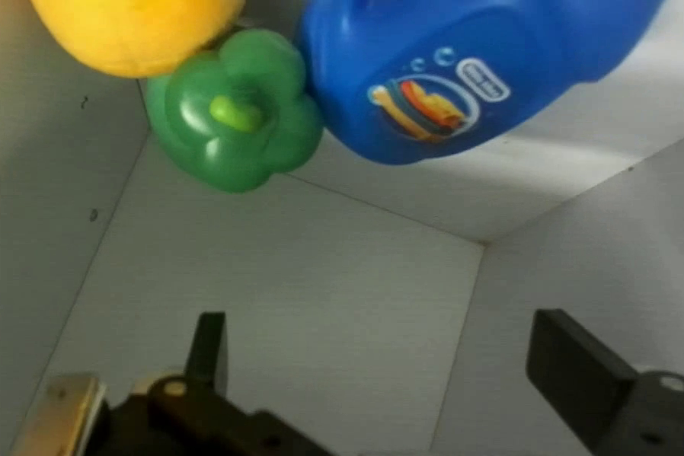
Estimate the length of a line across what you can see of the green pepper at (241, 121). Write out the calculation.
True size ≈ 4.6 cm
Opposite edges: (206, 51), (269, 177)
Size in the image = √((269 - 206)² + (177 - 51)²) = 141 px
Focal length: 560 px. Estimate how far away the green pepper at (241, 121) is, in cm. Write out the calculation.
Distance from the camera = focal length × true size / size in the image = 560 × 4.6 / 141 = 18.3 cm
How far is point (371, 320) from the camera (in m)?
0.337
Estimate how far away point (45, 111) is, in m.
0.229
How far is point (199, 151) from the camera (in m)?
0.189
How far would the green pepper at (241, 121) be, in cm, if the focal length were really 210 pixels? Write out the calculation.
Distance from the camera = focal length × true size / size in the image = 210 × 4.6 / 141 = 6.9 cm
